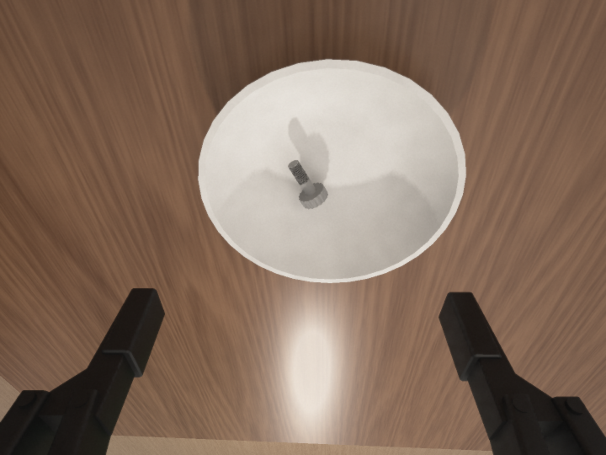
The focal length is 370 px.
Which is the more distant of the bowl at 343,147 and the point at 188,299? It would be the point at 188,299.
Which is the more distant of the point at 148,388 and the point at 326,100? It would be the point at 148,388.
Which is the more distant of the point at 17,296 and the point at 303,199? It would be the point at 17,296.
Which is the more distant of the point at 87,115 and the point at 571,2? It would be the point at 87,115.
